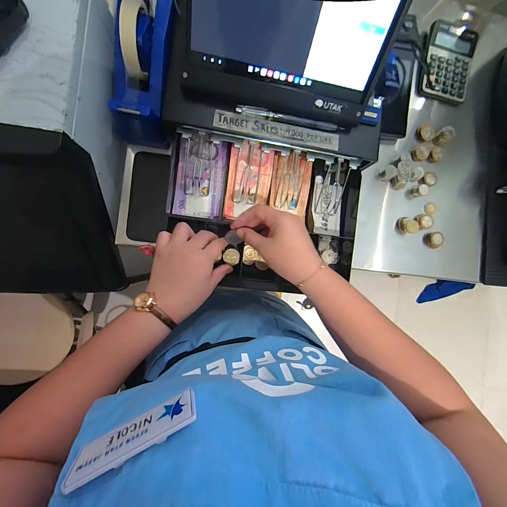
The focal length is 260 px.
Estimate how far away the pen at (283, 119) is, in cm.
38.0
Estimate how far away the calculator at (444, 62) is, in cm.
53.6
